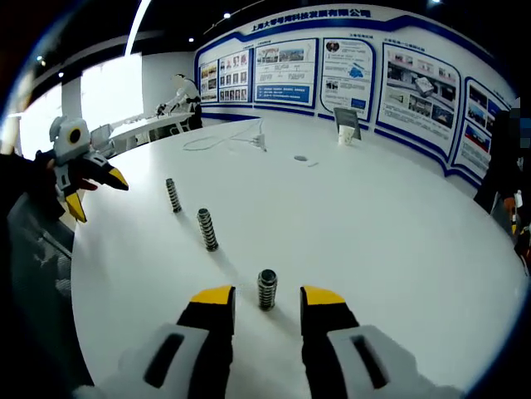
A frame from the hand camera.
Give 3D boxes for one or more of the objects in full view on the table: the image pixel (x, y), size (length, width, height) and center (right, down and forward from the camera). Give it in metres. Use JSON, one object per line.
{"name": "metal spring", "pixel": [267, 278], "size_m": [0.014, 0.010, 0.059], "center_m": [0.001, 0.080, 0.132]}
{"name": "metal spring", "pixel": [204, 219], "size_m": [0.014, 0.007, 0.057], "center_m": [-0.067, 0.038, 0.193]}

